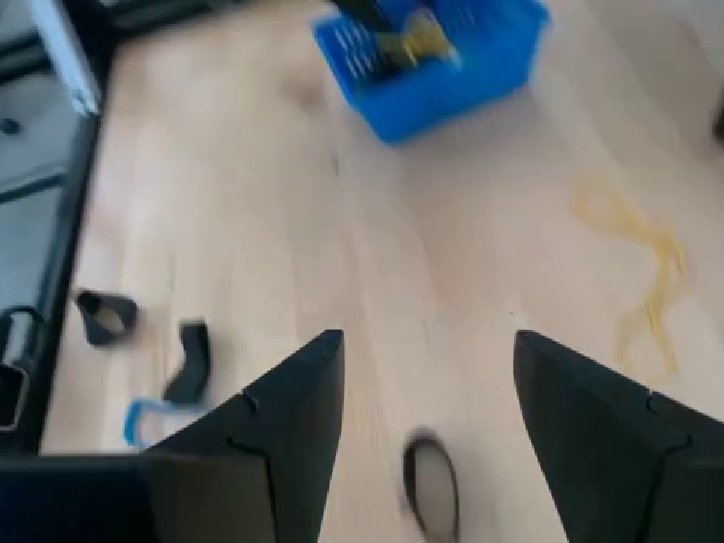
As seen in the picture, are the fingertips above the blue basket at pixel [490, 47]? No.
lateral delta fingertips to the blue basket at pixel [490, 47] It comes to 5.7cm to the right.
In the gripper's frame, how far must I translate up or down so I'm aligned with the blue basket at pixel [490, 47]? Shift 8.1cm up.
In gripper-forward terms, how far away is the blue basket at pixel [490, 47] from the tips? Roughly 26.9cm ahead of the tips.
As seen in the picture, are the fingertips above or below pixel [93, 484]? In the picture, the fingertips are above pixel [93, 484].
